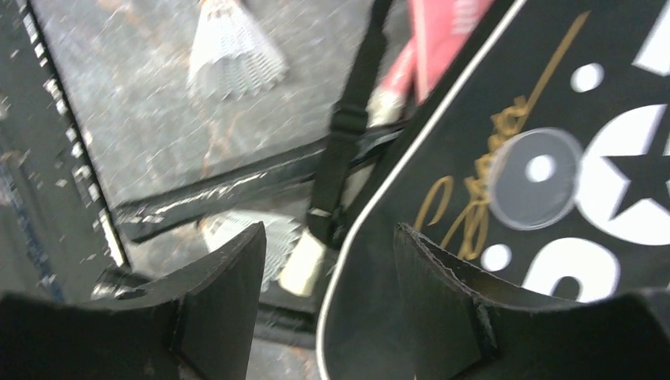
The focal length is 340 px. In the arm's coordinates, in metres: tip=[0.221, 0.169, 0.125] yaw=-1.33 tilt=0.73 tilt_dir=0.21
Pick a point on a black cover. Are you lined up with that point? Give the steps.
Black cover: pixel (568, 67)
Where the gripper would land if lowered straight down: (327, 200)
Offset right in the image ≈ 0.150 m
Offset up in the image ≈ 0.084 m
Image right, in the arm's axes = (cos(yaw), sin(yaw)) = (cos(-1.33), sin(-1.33)) = (0.238, -0.971)
Image up, in the arm's axes = (-sin(yaw), cos(yaw)) = (0.971, 0.238)
Move = offset right * image right + offset up * image up = 0.150 * (0.238, -0.971) + 0.084 * (0.971, 0.238) = (0.117, -0.126) m
New position = tip + move = (0.221, 0.169) + (0.117, -0.126) = (0.338, 0.043) m
Length of the move = sqrt(0.117^2 + (-0.126)^2) = 0.172 m
Lined up (within 0.02 m)? 0.172 >= 0.02, so no
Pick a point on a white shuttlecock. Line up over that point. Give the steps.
White shuttlecock: pixel (238, 67)
Where the gripper would land if lowered straight down: (327, 200)
Offset right in the image ≈ -0.058 m
Offset up in the image ≈ 0.084 m
Image right, in the arm's axes = (cos(yaw), sin(yaw)) = (cos(-1.33), sin(-1.33)) = (0.238, -0.971)
Image up, in the arm's axes = (-sin(yaw), cos(yaw)) = (0.971, 0.238)
Move = offset right * image right + offset up * image up = -0.058 * (0.238, -0.971) + 0.084 * (0.971, 0.238) = (0.068, 0.076) m
New position = tip + move = (0.221, 0.169) + (0.068, 0.076) = (0.289, 0.245) m
Length of the move = sqrt(0.068^2 + 0.076^2) = 0.102 m
Lined up before moving (within 0.02 m)? 0.102 >= 0.02, so no
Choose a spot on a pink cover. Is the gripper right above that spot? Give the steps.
Pink cover: pixel (445, 19)
Where the gripper would land if lowered straight down: (327, 200)
Offset right in the image ≈ 0.076 m
Offset up in the image ≈ 0.115 m
Image right, in the arm's axes = (cos(yaw), sin(yaw)) = (cos(-1.33), sin(-1.33)) = (0.238, -0.971)
Image up, in the arm's axes = (-sin(yaw), cos(yaw)) = (0.971, 0.238)
Move = offset right * image right + offset up * image up = 0.076 * (0.238, -0.971) + 0.115 * (0.971, 0.238) = (0.130, -0.046) m
New position = tip + move = (0.221, 0.169) + (0.130, -0.046) = (0.351, 0.123) m
Length of the move = sqrt(0.130^2 + (-0.046)^2) = 0.138 m
Lined up (within 0.02 m)? 0.138 >= 0.02, so no
